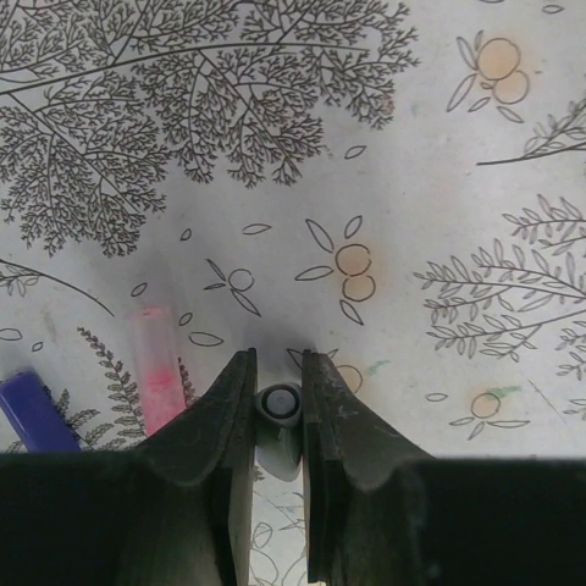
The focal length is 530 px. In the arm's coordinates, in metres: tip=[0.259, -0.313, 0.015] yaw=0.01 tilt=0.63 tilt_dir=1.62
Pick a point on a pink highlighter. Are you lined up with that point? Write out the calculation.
Pink highlighter: pixel (160, 390)
Spot straight below the gripper: (287, 359)
Offset right in the picture ≈ -0.035 m
Offset up in the picture ≈ -0.006 m
Picture right, in the arm's axes = (cos(yaw), sin(yaw)) = (cos(0.01), sin(0.01)) = (1.000, 0.010)
Picture up, in the arm's axes = (-sin(yaw), cos(yaw)) = (-0.010, 1.000)
Move = offset right · picture right + offset up · picture up = -0.035 · (1.000, 0.010) + (-0.006) · (-0.010, 1.000) = (-0.035, -0.006) m
Goal = tip + move = (0.259, -0.313) + (-0.035, -0.006) = (0.224, -0.319) m
Distance to move = √((-0.035)² + (-0.006)²) = 0.036 m
Lined up (within 0.02 m)? 0.036 ≥ 0.02, so no
